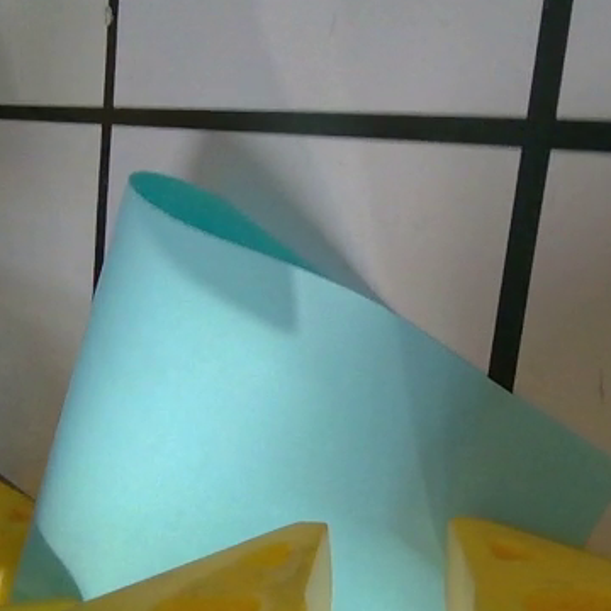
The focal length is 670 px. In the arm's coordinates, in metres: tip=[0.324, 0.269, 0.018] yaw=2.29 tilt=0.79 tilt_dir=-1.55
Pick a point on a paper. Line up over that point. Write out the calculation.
Paper: at (250, 397)
Spot straight below the gripper: (415, 541)
Gap right in the image ~ -0.029 m
Gap up in the image ~ 0.020 m
Image right, in the arm's axes = (cos(yaw), sin(yaw)) = (cos(2.29), sin(2.29)) = (-0.659, 0.752)
Image up, in the arm's axes = (-sin(yaw), cos(yaw)) = (-0.752, -0.659)
Move = gap right * image right + gap up * image up = -0.029 * (-0.659, 0.752) + 0.020 * (-0.752, -0.659) = (0.004, -0.035) m
Target = tip + move = (0.324, 0.269) + (0.004, -0.035) = (0.328, 0.234) m
Length of the move = sqrt(0.004**2 + (-0.035)**2) = 0.035 m
Lined up already (within 0.02 m)? 0.035 >= 0.02, so no
